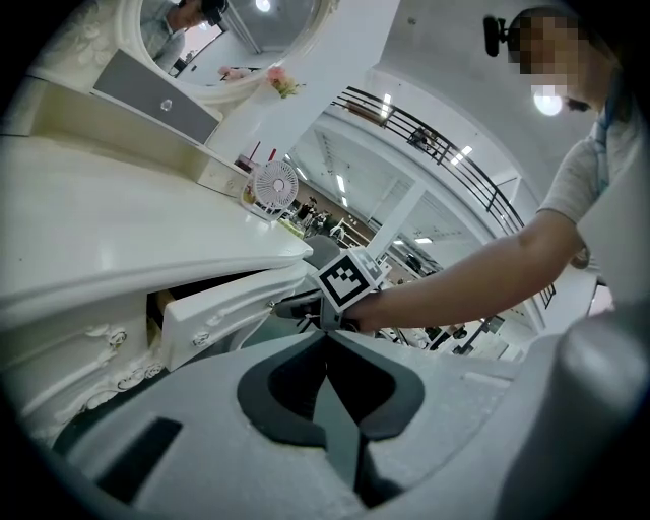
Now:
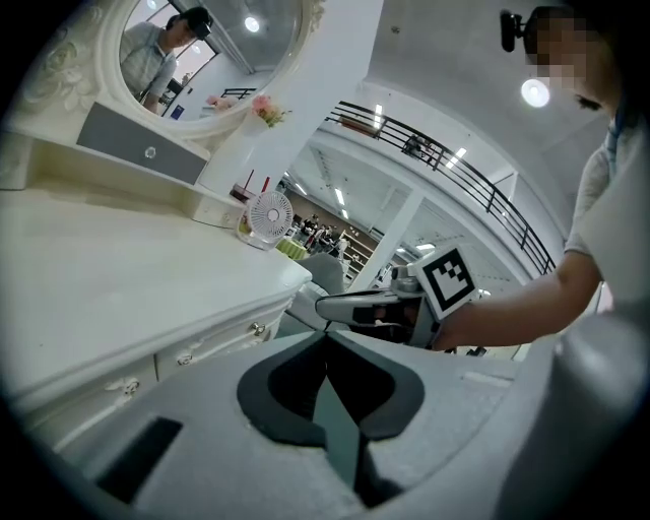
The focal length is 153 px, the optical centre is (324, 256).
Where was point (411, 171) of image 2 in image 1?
[416, 163]
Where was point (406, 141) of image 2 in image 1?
[413, 133]
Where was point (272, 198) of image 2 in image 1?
[279, 168]
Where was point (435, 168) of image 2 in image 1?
[439, 162]
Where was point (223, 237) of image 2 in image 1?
[226, 203]
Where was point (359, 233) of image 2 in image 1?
[357, 222]
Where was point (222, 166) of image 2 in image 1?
[231, 133]
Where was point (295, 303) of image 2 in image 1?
hidden
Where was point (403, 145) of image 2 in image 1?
[409, 136]
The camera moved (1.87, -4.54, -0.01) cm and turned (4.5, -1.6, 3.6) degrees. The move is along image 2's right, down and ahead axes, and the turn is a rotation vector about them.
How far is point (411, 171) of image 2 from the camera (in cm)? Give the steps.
Same point in image 1: (416, 163)
Lens distortion: too large to triangulate
Depth ≈ 224.9 cm
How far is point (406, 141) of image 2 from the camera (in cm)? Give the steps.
Same point in image 1: (413, 133)
Lens distortion: too large to triangulate
Depth ≈ 251.0 cm
